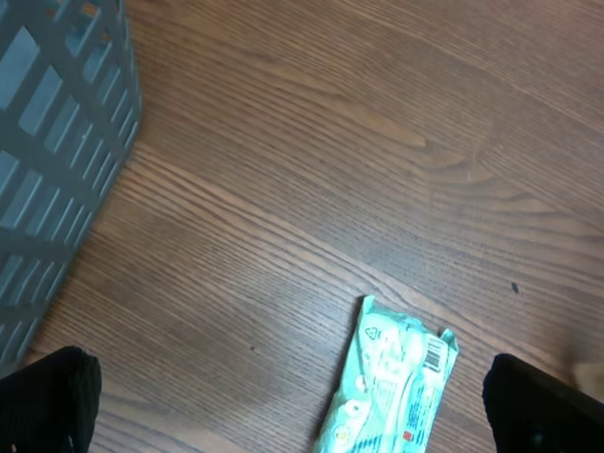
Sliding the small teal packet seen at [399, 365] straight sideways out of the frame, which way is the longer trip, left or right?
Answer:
Left.
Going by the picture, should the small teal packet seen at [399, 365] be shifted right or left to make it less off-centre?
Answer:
Left.
